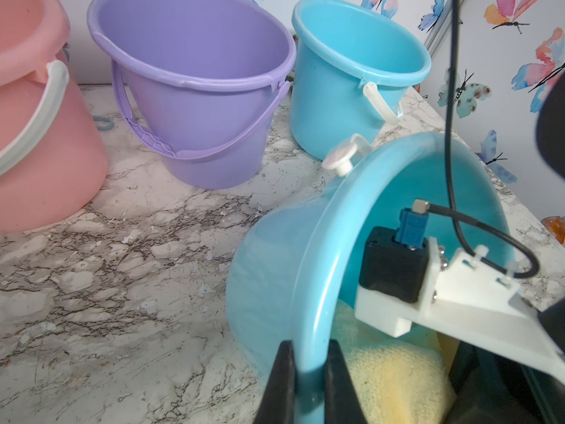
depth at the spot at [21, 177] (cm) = 23.5
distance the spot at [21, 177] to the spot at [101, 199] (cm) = 10.2
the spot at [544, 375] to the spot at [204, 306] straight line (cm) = 28.2
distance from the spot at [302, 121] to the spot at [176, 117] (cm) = 21.3
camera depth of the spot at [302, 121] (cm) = 40.4
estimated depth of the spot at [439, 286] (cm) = 10.6
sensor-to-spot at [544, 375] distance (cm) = 8.6
